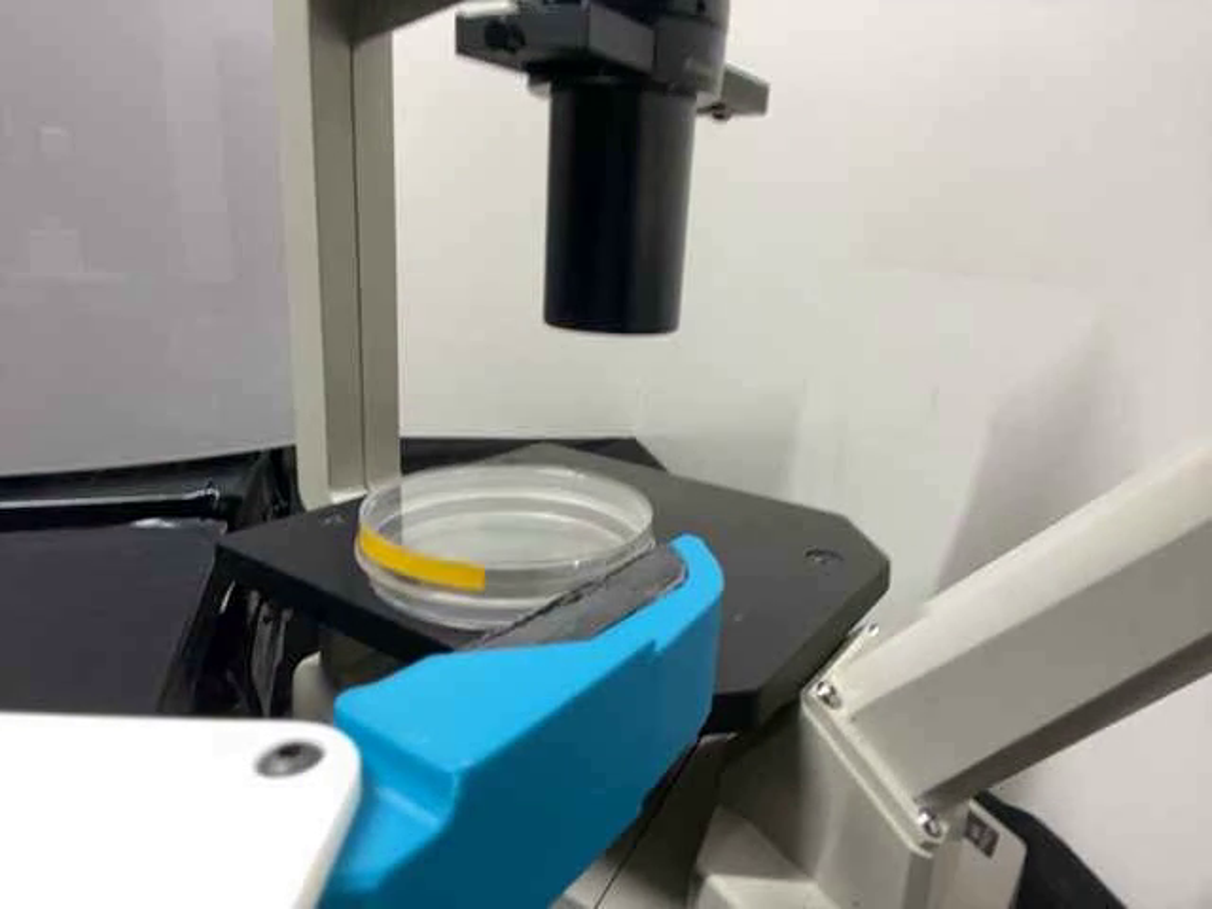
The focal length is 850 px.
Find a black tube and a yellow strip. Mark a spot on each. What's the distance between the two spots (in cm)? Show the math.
Black tube: pixel (620, 133), depth ≈ 25.4 cm
Yellow strip: pixel (461, 576), depth ≈ 23.4 cm
Gap across the image ≈ 13.6 cm
Depth gap = 25.4 − 23.4 = 2.0 cm
Total distance = √(gap across the image² + depth gap²) = √(13.6² + 2.0²) = 13.7 cm
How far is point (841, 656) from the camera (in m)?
0.250
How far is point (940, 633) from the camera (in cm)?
21.7
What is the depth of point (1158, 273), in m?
0.359
